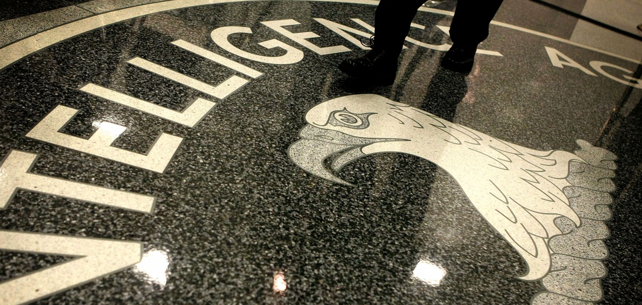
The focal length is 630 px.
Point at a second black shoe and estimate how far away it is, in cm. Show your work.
Pixel: (372, 67)
Edge pixels: (339, 68), (396, 66)
Apparent size = √((396 - 339)² + (68 - 66)²) = 57 px
Real size ≈ 25.4 cm
Depth = focal length × real size / apparent size = 630 × 25.4 / 57 = 280.7 cm
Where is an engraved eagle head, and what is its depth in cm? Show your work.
Pixel: (348, 132)
Edge pixels: (290, 156), (406, 105)
Apparent size = √((406 - 290)² + (156 - 105)²) = 127 px
Real size ≈ 50.2 cm
Depth = focal length × real size / apparent size = 630 × 50.2 / 127 = 249.0 cm
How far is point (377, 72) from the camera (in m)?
2.82
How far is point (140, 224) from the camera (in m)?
1.84
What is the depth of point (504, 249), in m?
2.07
